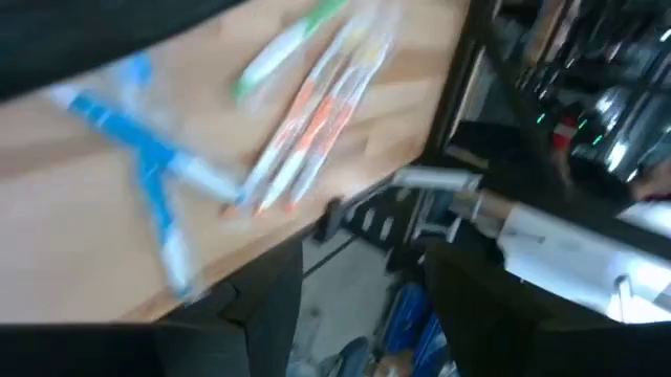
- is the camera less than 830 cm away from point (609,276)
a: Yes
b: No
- a
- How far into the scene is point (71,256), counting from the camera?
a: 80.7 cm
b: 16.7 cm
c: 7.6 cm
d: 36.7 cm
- b
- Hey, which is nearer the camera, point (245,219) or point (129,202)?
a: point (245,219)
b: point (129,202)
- b
